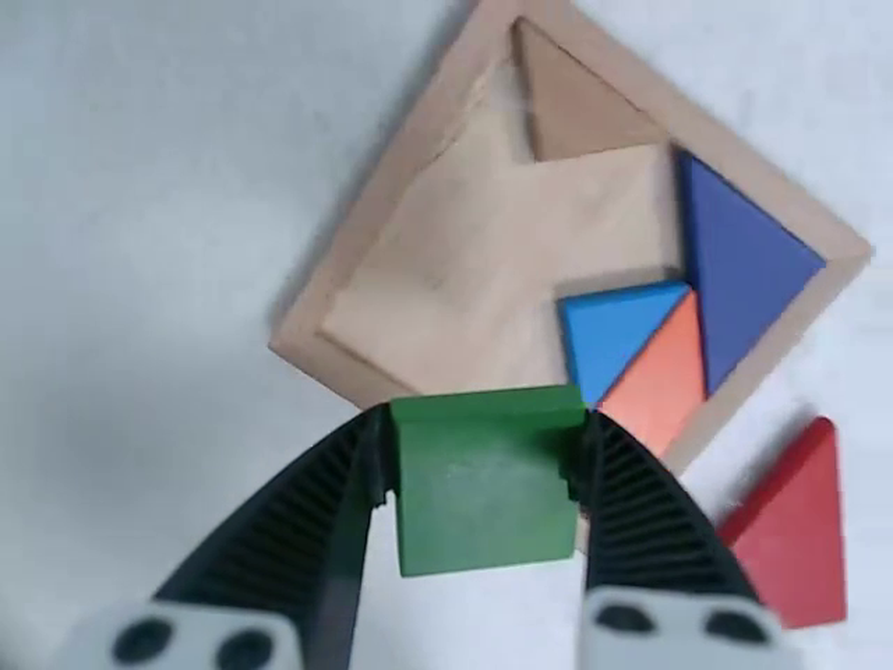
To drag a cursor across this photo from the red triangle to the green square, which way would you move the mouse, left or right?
left
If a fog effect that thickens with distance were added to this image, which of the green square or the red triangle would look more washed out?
the red triangle
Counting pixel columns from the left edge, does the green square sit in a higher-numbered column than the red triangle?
no
